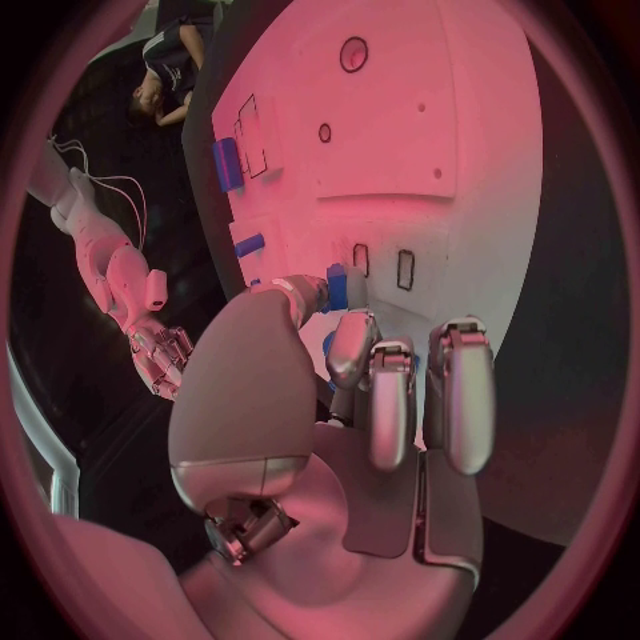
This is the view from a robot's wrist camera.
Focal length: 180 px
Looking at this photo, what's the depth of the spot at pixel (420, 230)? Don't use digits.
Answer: Ten centimetres
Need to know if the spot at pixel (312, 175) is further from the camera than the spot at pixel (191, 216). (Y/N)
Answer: N
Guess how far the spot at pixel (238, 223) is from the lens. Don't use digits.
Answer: Twenty-six centimetres
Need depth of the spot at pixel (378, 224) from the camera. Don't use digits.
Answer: Twelve centimetres
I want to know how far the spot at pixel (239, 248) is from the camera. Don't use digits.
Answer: Twenty centimetres
